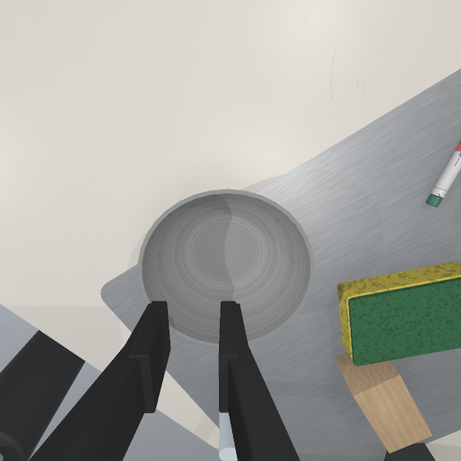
[request] Looking at this frame, how far are the fingertips from the pen?
[a] 23.7 centimetres [b] 16.4 centimetres [c] 34.5 centimetres
[reply] a
[request] The sponge seen at (402, 314): still ahead of the fingertips after they advance 8 centimetres in the direction they face?
[a] Yes [b] No
[reply] a
[request] Are the gripper fingertips closer than 6 centimetres to the bowl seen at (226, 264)?
[a] Yes [b] No
[reply] b
[request] Left or right of the claw is the sponge seen at (402, 314)?
[a] left [b] right
[reply] b
[request] How far is the block seen at (384, 402) from the end of the gripper fingers?
[a] 12.2 centimetres [b] 6.2 centimetres [c] 24.3 centimetres [d] 48.2 centimetres
[reply] c
[request] Given the gripper's current pointing direction, how far ahead of the fingertips is the point at (318, 113)?
[a] 3.6 centimetres [b] 14.0 centimetres [c] 27.4 centimetres [d] 7.1 centimetres
[reply] b
